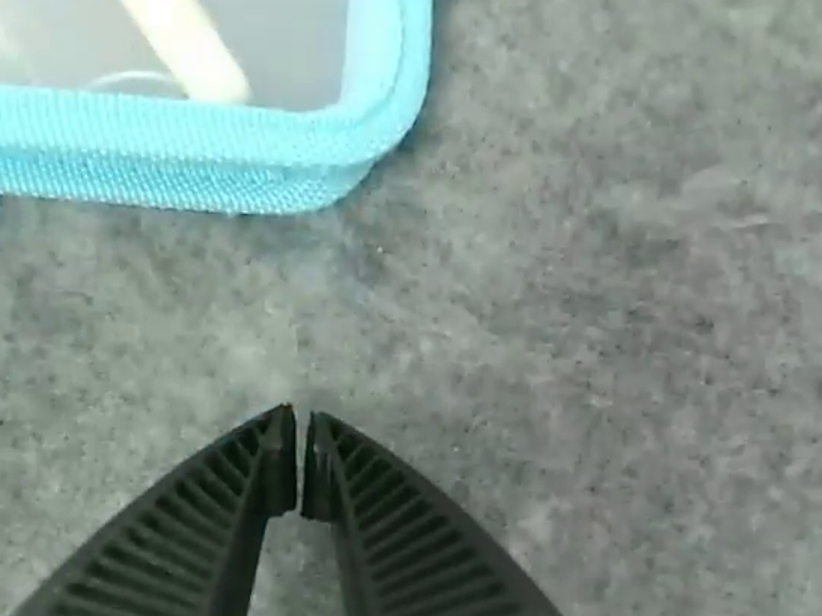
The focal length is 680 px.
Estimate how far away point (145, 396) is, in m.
0.135
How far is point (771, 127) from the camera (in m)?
0.151
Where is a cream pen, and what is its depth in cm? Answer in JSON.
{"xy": [166, 26], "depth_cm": 14.1}
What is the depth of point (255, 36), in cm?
14.4
